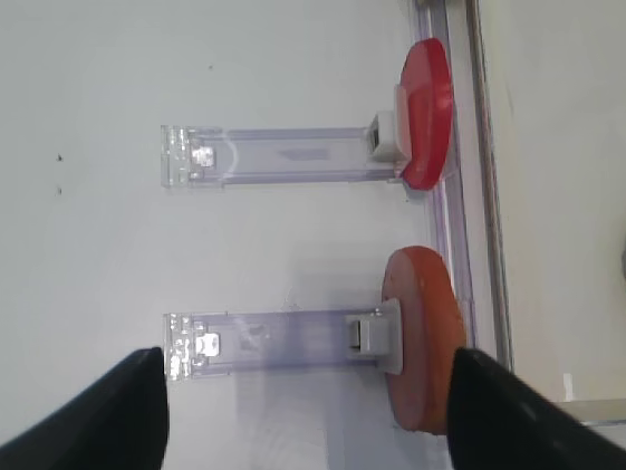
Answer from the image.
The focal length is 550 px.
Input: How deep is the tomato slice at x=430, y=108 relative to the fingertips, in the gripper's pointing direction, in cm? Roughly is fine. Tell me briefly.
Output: Estimated 18 cm.
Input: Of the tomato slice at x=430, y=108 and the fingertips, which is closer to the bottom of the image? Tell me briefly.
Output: The fingertips are closer to the bottom edge than the tomato slice at x=430, y=108.
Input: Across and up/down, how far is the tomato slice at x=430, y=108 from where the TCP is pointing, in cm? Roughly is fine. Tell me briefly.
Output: Approximately 7 cm right and 3 cm up.
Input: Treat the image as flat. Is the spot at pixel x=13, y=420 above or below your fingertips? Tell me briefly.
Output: The spot at pixel x=13, y=420 appears below the fingertips in the image.
